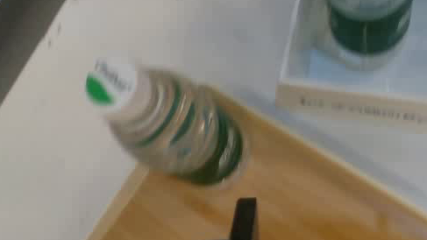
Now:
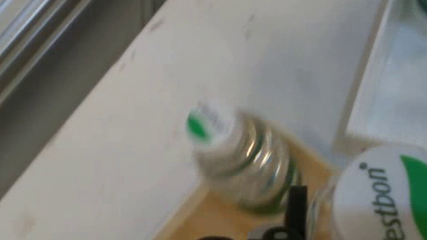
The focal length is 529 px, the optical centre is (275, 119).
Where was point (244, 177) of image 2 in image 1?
[165, 140]
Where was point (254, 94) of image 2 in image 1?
[188, 57]
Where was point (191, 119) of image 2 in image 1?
[90, 82]
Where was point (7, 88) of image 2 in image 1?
out of view
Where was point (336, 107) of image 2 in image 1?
[275, 59]
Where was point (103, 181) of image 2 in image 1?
[39, 172]
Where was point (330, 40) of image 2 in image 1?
out of view
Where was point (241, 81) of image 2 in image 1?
[173, 46]
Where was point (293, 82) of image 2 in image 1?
[227, 40]
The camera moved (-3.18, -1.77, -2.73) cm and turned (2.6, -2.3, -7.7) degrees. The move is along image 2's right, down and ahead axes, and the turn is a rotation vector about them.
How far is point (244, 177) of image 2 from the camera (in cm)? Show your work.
Same point in image 1: (165, 140)
Lens distortion: small
With the camera's turn undone = (165, 140) rotated by (-2.6, 2.3, 7.7) degrees = (183, 150)
Disparity in x = 183 - 244 = -61 px
Pixels from centre = 183 - 275 = -92 px
Depth = (focal length * move right - pixels from centre * move ahead) / disparity = (529 * (-3.18) - (-92) * (-2.73)) / (-61) = (-1682.22 - 251.16) / (-61) = -1933.38 / (-61) = 31.7 cm
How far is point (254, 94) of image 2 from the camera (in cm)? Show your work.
Same point in image 1: (188, 57)
Lens distortion: small
With the camera's turn undone = (188, 57) rotated by (-2.6, 2.3, 7.7) degrees = (217, 72)
Disparity in x = 217 - 254 = -37 px
Pixels from centre = 217 - 275 = -58 px
Depth = (focal length * move right - pixels from centre * move ahead) / disparity = (529 * (-3.18) - (-58) * (-2.73)) / (-37) = (-1682.22 - 158.34) / (-37) = -1840.56 / (-37) = 49.7 cm
